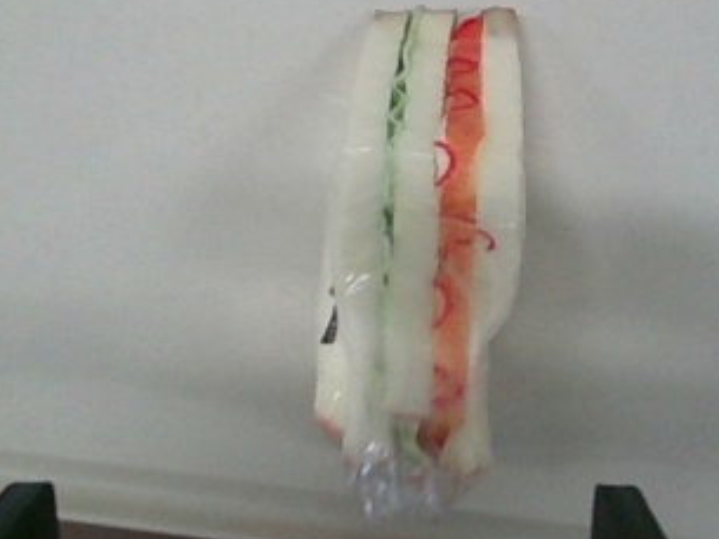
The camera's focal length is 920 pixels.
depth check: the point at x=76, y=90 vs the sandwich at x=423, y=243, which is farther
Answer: Looks like the point at x=76, y=90.
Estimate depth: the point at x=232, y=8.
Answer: Looks like 0.294 m.
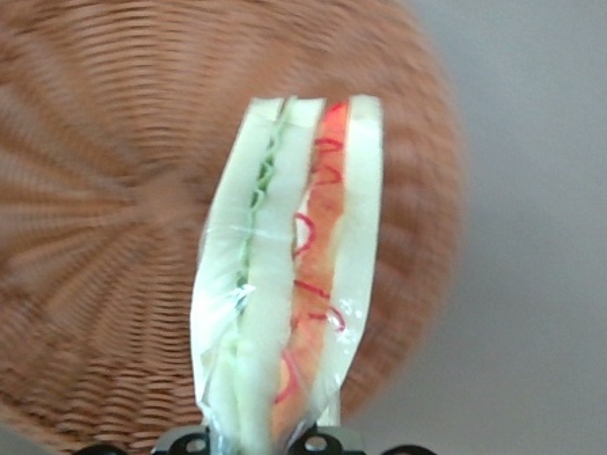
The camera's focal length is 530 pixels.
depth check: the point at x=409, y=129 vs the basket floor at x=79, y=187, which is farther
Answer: Looks like the basket floor at x=79, y=187.
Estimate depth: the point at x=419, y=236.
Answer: Looks like 0.257 m.
